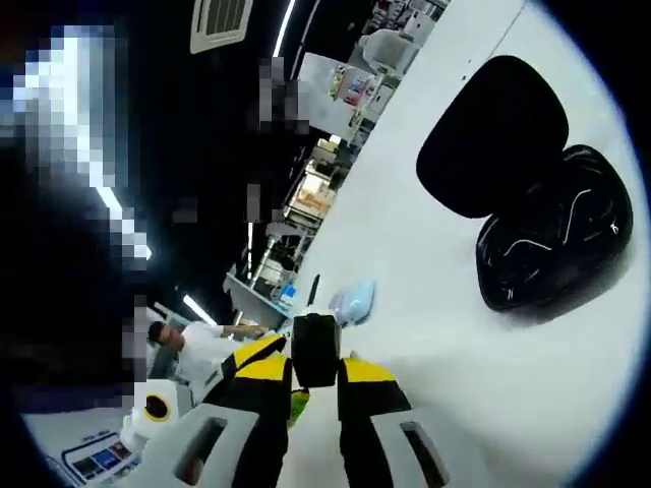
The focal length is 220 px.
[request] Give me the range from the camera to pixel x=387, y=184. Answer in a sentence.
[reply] Pixel x=387, y=184 lies at roughly 33.9 centimetres from the camera.
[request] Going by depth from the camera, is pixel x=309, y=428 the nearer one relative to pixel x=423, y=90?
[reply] Yes.
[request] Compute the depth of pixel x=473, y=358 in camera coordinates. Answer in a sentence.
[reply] The range from the camera to pixel x=473, y=358 is 8.0 centimetres.
